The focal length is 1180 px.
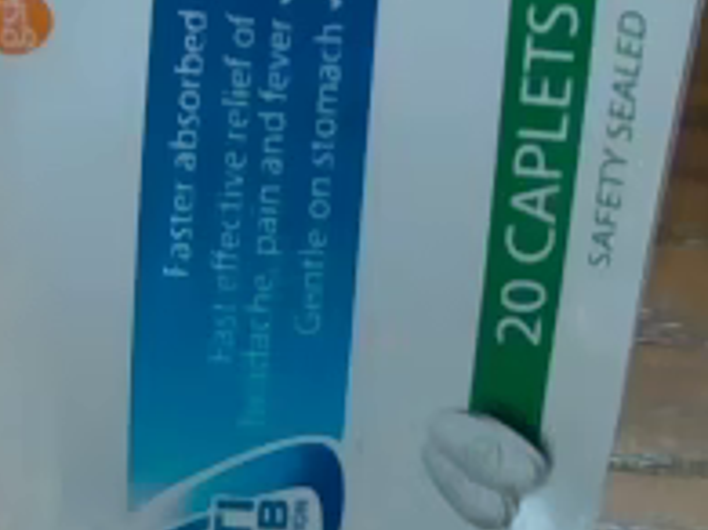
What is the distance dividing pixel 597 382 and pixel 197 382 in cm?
2.8

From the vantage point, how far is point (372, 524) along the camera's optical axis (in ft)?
0.267

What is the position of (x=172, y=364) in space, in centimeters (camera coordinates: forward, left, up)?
(7.9, 1.2, -0.7)

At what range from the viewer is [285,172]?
0.252 feet

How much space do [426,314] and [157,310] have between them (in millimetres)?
18

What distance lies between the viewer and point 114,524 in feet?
0.265

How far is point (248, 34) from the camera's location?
76 millimetres

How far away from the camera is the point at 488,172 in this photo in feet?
0.254

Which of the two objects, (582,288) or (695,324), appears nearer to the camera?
(582,288)

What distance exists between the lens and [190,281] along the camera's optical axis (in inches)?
3.06

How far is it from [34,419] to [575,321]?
0.122 ft

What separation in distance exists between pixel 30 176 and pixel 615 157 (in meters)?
0.038

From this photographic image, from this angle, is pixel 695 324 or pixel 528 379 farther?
pixel 695 324

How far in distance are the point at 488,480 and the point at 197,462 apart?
0.066ft

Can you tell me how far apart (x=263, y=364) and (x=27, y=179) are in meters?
0.019

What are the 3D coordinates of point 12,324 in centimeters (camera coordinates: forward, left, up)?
(7.9, 2.2, -0.4)

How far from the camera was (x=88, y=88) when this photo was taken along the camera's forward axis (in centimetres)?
7.6

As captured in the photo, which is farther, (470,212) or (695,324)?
(695,324)

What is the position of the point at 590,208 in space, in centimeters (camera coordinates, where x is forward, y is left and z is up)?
(7.8, -1.6, 0.4)

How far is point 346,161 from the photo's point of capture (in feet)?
0.252

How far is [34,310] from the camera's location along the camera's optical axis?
0.079 metres
